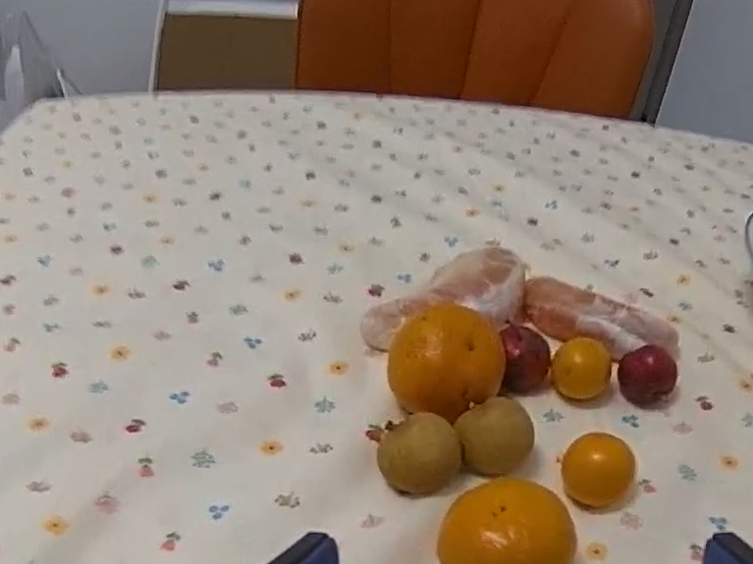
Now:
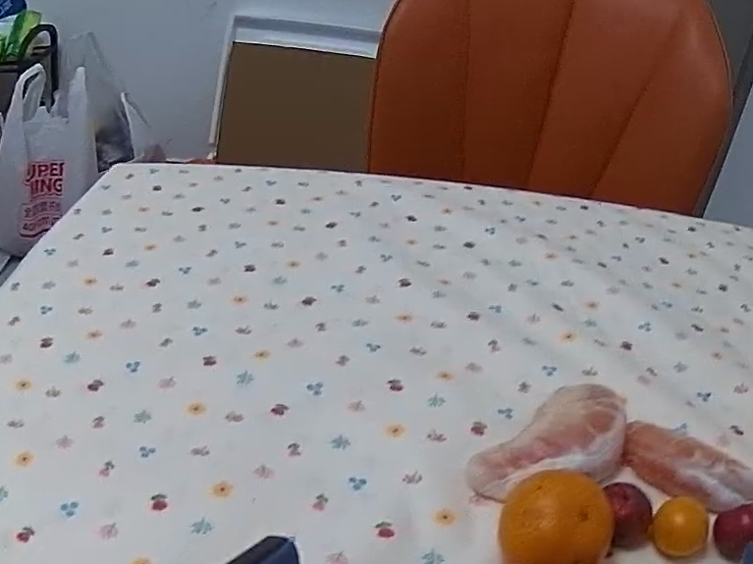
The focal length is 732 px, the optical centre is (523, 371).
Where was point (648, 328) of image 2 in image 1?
[554, 205]
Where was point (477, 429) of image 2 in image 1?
[374, 290]
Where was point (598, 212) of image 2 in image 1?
[510, 114]
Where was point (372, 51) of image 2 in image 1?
[297, 2]
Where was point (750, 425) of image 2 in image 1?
[660, 287]
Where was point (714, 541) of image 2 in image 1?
[619, 386]
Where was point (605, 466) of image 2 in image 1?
[501, 313]
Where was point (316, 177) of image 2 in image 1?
[230, 97]
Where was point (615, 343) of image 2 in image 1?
[520, 219]
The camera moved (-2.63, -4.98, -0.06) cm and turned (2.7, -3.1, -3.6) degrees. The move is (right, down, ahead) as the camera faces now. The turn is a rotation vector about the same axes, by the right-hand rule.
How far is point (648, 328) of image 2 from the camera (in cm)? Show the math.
In image 1: (554, 205)
Lens distortion: small
With the camera's turn undone = (554, 205) rotated by (-2.7, 3.1, 3.6) degrees = (603, 244)
Parallax in y = 244 - 328 = -84 px
Pixels from centre = 244 - 371 = -127 px
Depth = (focal length * move down - pixels from centre * move ahead) / parallax = (732 * (-4.98) - (-127) * (-0.06)) / (-84) = (-3645.36 - 7.62) / (-84) = -3652.98 / (-84) = 43.5 cm
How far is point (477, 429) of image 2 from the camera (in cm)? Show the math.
In image 1: (374, 290)
Lens distortion: small
With the camera's turn undone = (374, 290) rotated by (-2.7, 3.1, 3.6) degrees = (420, 318)
Parallax in y = 318 - 429 = -111 px
Pixels from centre = 318 - 371 = -53 px
Depth = (focal length * move down - pixels from centre * move ahead) / parallax = (732 * (-4.98) - (-53) * (-0.06)) / (-111) = (-3645.36 - 3.18) / (-111) = -3648.54 / (-111) = 32.9 cm
